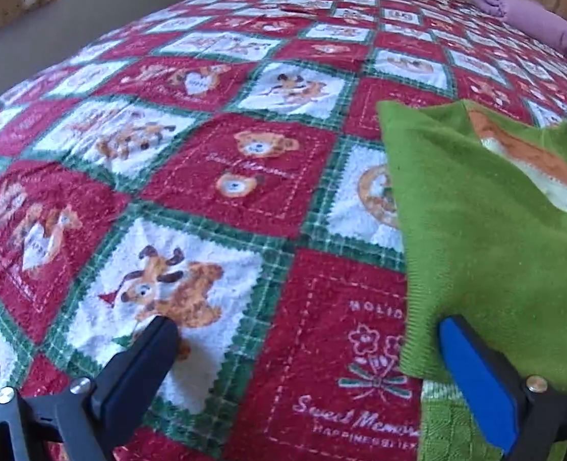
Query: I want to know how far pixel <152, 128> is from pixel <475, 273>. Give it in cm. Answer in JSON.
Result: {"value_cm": 21.5}
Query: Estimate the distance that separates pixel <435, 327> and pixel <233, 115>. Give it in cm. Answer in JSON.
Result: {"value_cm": 18.5}
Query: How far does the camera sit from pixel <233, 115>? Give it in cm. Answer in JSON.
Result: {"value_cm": 21.0}
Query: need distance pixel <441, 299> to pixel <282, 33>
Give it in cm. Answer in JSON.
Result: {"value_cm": 36.2}
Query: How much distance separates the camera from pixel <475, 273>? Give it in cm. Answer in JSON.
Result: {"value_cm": 11.0}
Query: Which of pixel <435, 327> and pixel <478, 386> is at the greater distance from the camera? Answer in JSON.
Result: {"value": "pixel <435, 327>"}
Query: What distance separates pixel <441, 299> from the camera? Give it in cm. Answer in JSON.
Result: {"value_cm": 10.7}
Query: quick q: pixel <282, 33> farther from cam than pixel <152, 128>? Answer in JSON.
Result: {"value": true}
